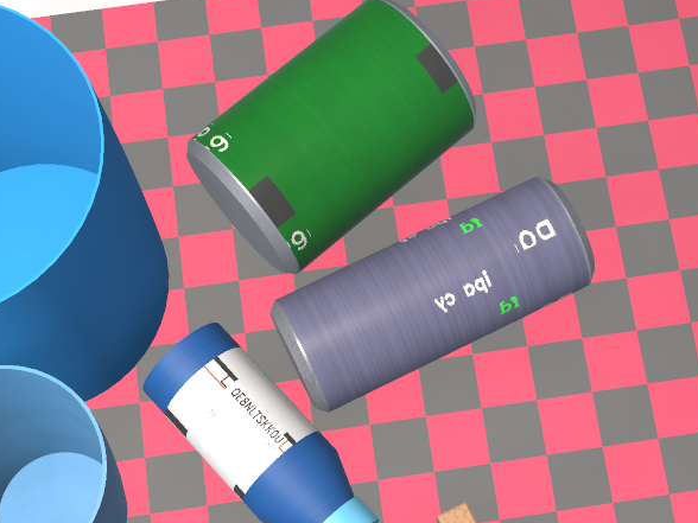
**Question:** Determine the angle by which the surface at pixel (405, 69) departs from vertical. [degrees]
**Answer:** 74

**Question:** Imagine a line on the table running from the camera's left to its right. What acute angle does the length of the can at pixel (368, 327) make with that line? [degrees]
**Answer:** 26

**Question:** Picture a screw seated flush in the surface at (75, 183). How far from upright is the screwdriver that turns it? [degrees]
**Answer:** 0

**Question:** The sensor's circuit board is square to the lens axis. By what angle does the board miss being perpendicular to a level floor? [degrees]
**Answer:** 72

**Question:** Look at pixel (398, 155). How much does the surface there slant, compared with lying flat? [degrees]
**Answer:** 60

